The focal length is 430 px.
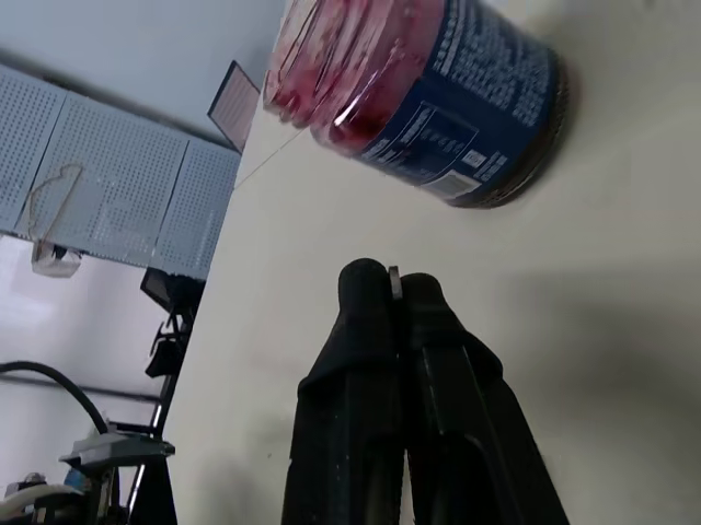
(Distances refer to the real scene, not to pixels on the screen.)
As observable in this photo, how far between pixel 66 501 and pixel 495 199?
247 mm

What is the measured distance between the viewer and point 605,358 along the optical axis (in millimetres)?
98

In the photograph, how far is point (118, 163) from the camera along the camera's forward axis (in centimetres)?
136.5

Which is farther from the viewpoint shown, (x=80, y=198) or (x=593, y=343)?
(x=80, y=198)

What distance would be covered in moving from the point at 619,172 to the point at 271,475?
8.82 inches

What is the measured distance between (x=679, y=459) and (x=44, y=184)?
1556mm

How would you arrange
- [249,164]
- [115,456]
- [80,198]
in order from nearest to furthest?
[115,456] < [249,164] < [80,198]

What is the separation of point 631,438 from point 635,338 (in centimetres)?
2.1

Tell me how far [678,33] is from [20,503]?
1.033 ft

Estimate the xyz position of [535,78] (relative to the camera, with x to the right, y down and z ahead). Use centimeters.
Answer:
(5.4, -5.3, 12.2)

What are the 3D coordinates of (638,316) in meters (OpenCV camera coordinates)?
(0.064, 0.012, 0.094)

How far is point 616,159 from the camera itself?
0.366 ft

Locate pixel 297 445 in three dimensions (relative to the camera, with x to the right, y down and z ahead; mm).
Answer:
(-7, 26, 63)

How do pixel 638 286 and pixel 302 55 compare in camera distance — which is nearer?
pixel 638 286

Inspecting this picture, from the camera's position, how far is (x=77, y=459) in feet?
0.694

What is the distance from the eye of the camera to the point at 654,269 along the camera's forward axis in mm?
94

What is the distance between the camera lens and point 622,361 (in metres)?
0.094

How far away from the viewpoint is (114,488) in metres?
0.233

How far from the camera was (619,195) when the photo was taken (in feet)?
0.353

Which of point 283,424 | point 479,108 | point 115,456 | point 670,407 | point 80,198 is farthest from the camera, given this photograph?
point 80,198

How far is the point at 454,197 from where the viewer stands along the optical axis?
14.2 centimetres

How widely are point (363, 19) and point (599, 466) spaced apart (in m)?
0.116
